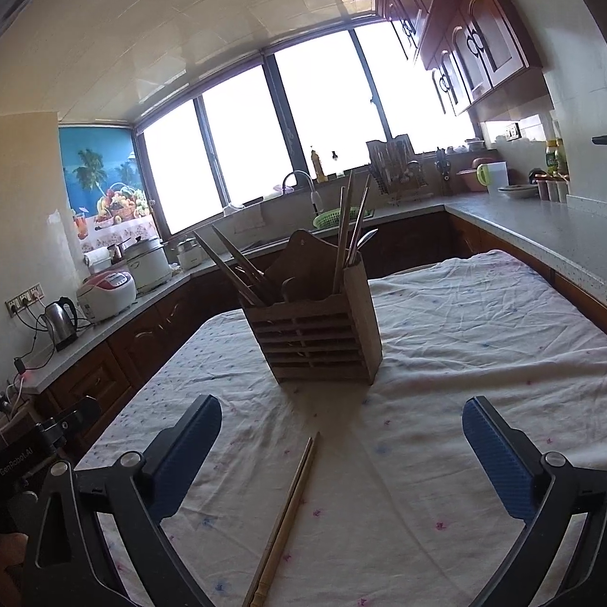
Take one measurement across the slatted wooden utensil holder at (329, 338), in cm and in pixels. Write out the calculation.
True size: about 15.4 cm
Edge pixels: (265, 358), (375, 315)
Apparent size = sqrt((375 - 265)^2 + (358 - 315)^2) = 118 px
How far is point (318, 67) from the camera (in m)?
1.596
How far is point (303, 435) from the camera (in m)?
0.289
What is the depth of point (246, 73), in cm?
164.6
